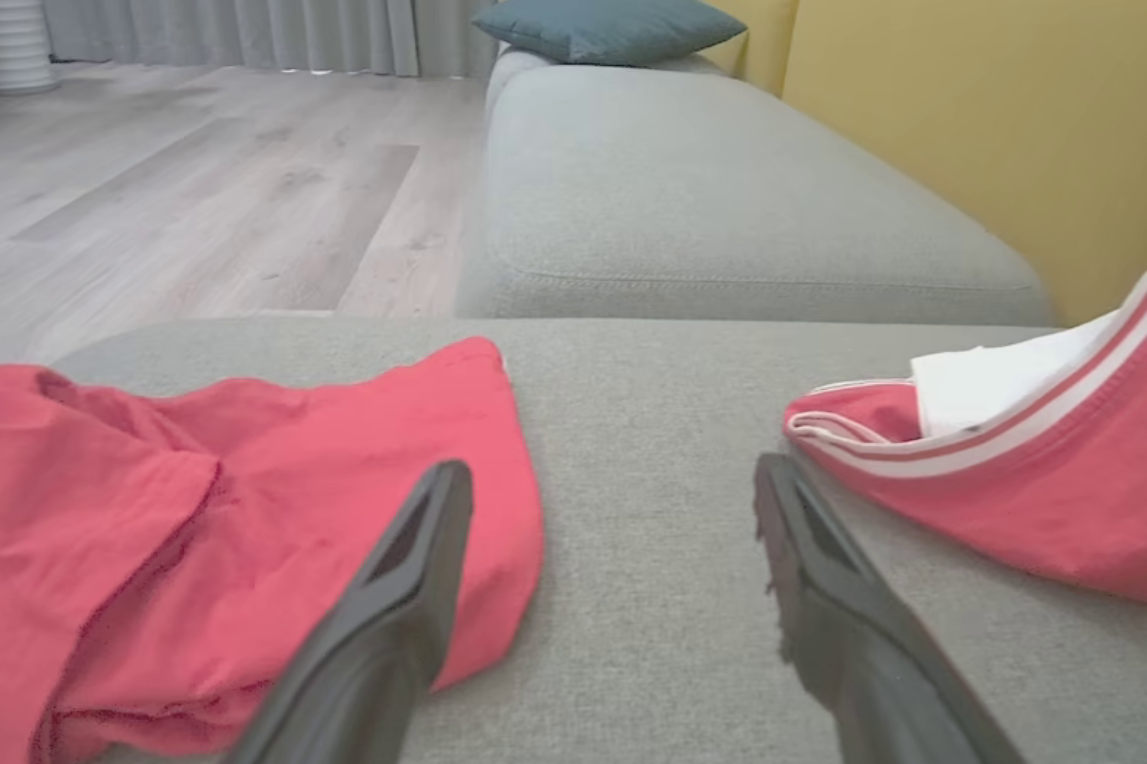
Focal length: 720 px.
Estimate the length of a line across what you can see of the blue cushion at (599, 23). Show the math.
Actual size ≈ 64.0 cm
Edge pixels: (476, 18), (745, 30)
Size in the image = √((745 − 476)² + (30 − 18)²) = 269 px
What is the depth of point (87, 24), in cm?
314.0
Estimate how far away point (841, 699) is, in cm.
7.7
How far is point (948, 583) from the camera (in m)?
0.25
